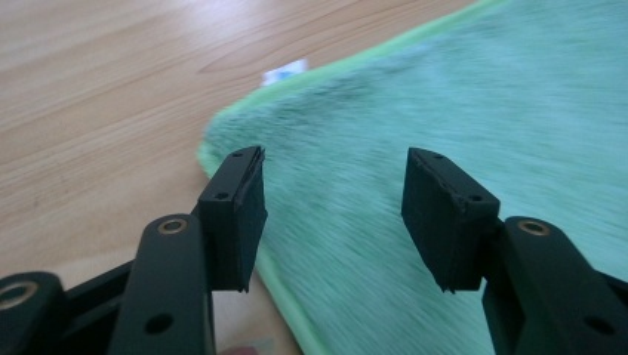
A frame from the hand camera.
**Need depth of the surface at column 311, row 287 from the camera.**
114 mm

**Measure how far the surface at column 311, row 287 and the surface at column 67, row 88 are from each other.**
142 mm

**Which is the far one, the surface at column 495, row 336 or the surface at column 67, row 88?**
the surface at column 67, row 88

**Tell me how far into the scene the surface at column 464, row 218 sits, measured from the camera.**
73 mm

